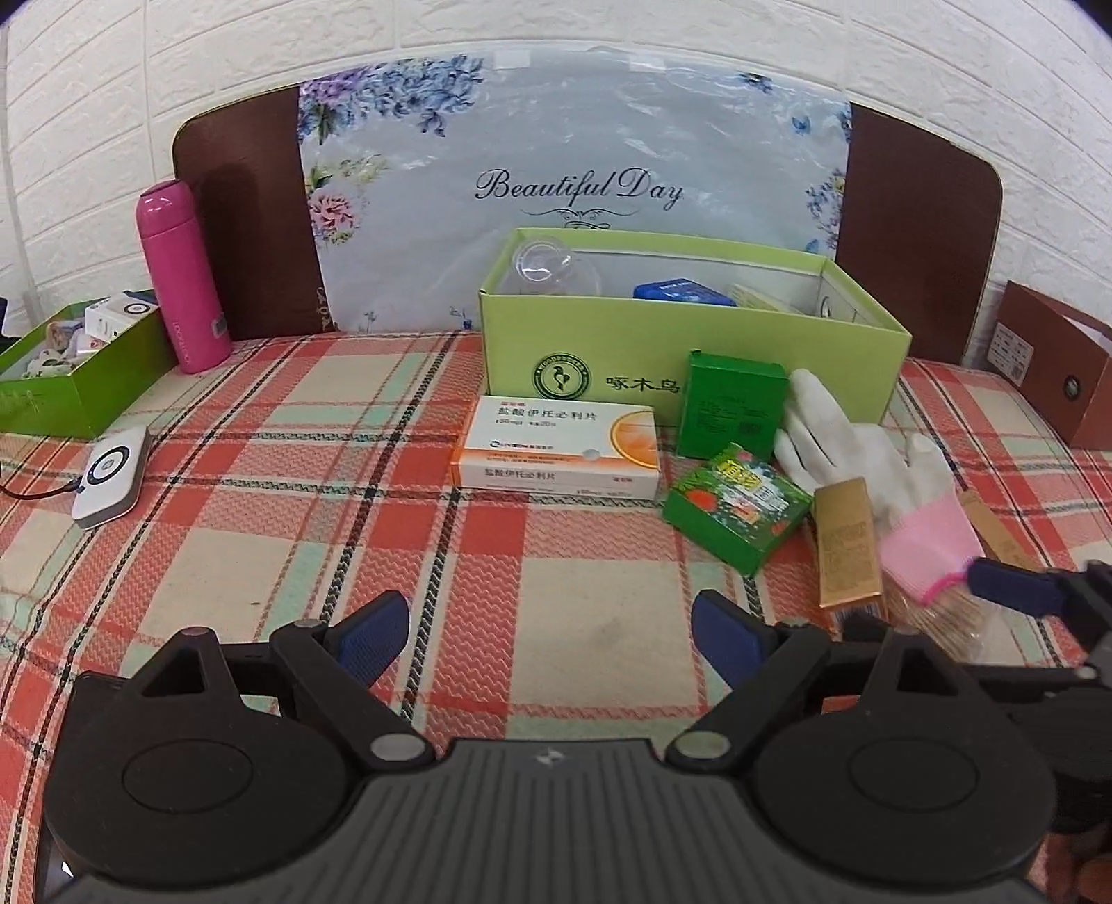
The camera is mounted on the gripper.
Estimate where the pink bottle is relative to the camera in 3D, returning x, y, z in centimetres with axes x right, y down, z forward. (-34.4, -22.2, 33.1)
